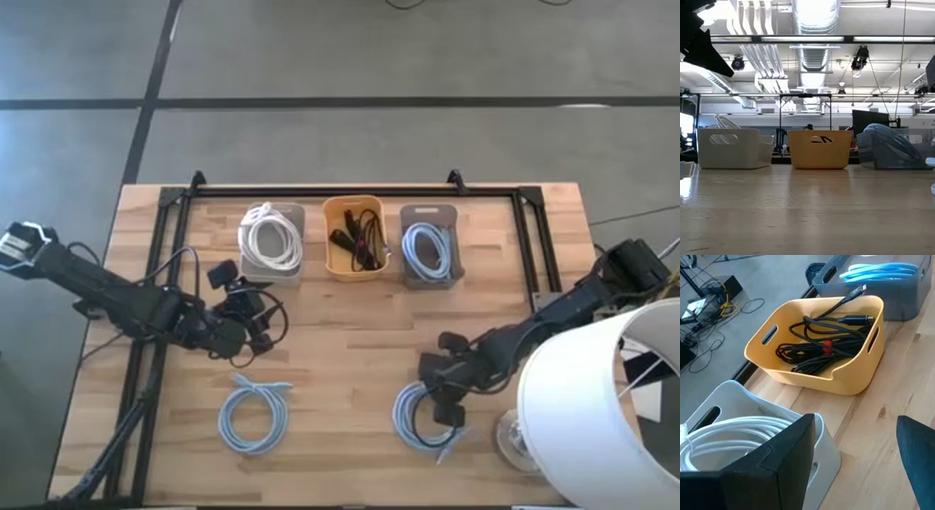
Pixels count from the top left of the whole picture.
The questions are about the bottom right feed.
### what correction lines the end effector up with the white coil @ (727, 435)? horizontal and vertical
left 16.1 centimetres / down 11.9 centimetres

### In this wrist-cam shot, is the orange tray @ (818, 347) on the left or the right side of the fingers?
left

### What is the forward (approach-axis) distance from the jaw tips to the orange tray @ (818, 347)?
29.8 centimetres

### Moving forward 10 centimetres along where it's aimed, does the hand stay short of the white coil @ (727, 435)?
yes

